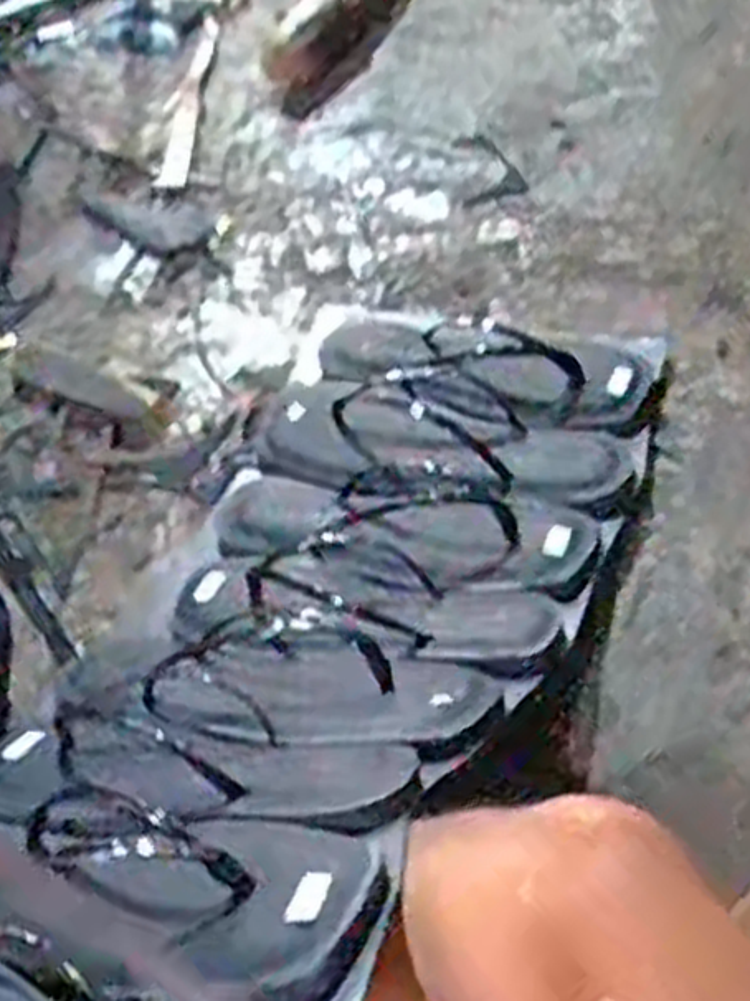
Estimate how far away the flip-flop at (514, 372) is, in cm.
92.8
